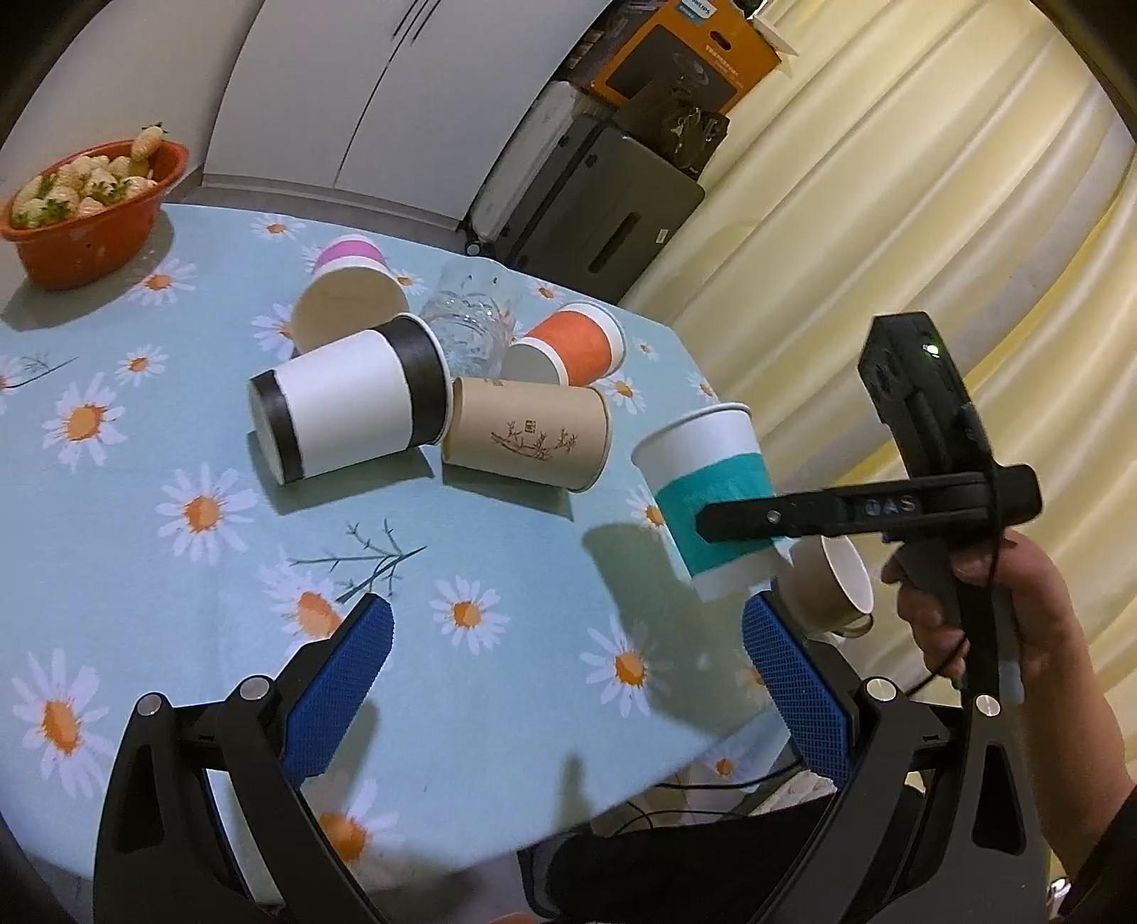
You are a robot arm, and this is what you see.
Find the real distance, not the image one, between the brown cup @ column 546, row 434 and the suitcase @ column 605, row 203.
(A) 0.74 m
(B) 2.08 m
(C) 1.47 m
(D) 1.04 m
D
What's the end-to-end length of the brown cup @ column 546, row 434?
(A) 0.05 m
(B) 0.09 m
B
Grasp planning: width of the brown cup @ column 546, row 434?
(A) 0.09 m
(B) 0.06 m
B
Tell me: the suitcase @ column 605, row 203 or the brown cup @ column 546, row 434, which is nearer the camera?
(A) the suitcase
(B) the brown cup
B
